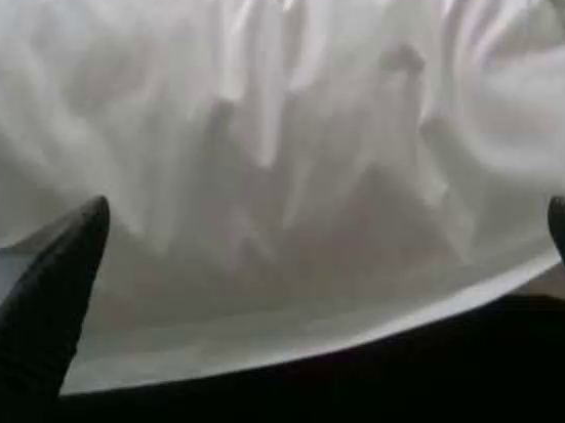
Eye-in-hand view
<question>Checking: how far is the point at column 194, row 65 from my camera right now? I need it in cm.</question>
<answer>about 35.1 cm</answer>
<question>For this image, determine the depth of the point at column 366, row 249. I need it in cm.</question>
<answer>about 37.3 cm</answer>
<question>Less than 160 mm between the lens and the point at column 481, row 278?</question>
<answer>no</answer>
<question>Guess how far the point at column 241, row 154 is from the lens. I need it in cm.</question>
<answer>about 35.4 cm</answer>
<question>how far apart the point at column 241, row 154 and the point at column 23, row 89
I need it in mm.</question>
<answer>about 164 mm</answer>
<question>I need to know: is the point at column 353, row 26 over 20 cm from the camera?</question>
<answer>yes</answer>
